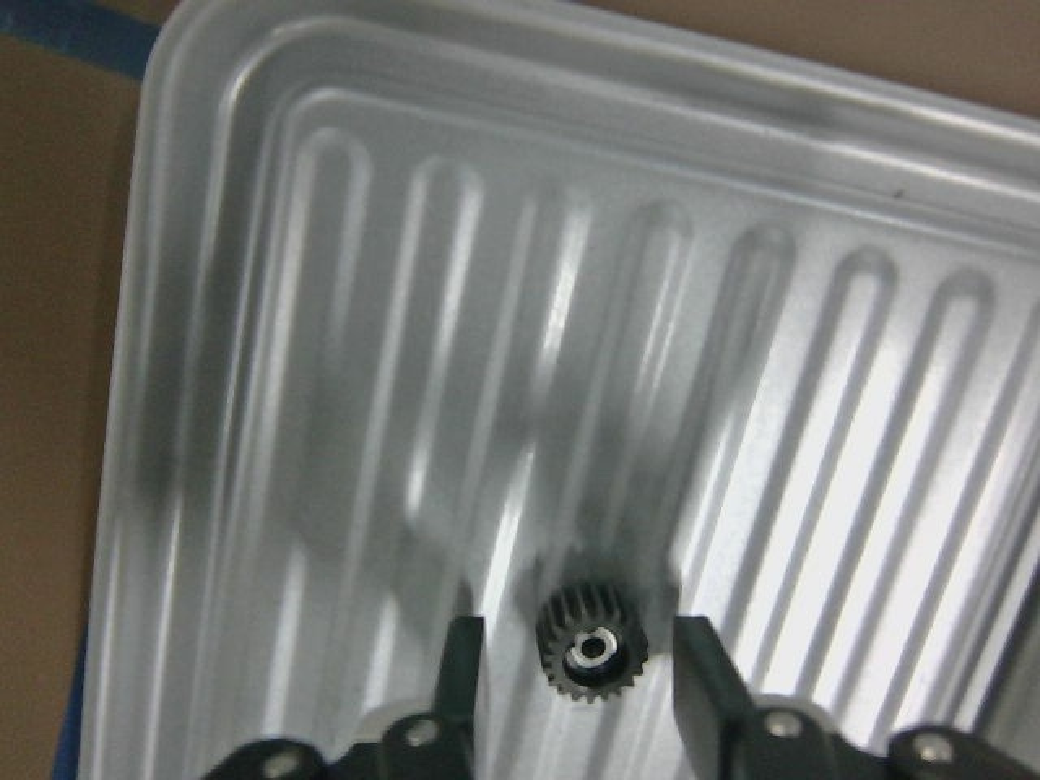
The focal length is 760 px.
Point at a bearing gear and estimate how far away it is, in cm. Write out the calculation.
Position in the image: (590, 634)
Edge pixels: (562, 589), (615, 693)
Apparent size = √((615 - 562)² + (693 - 589)²) = 117 px
Actual size ≈ 2.2 cm
Depth = focal length · actual size / apparent size = 760 · 2.2 / 117 = 14.3 cm
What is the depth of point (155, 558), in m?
0.15
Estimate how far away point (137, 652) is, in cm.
15.0
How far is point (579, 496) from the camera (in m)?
0.15
